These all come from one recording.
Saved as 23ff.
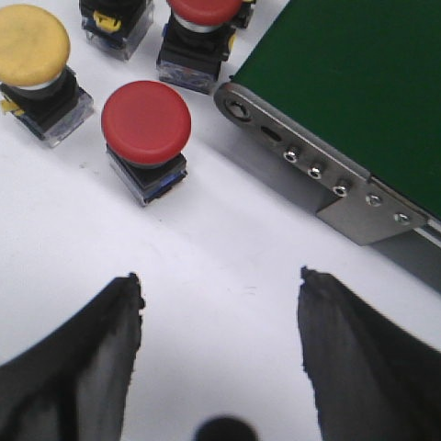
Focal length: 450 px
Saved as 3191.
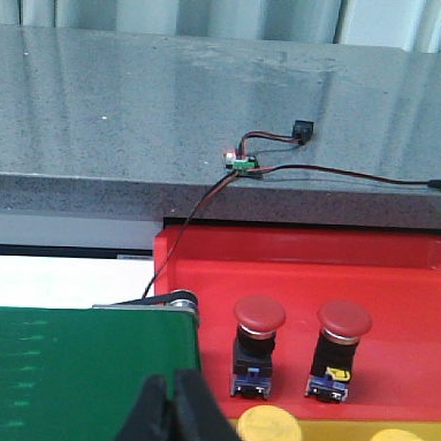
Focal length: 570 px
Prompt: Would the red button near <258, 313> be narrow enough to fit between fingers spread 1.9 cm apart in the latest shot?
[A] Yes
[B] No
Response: B

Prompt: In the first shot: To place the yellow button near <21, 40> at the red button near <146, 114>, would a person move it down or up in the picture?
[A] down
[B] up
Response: A

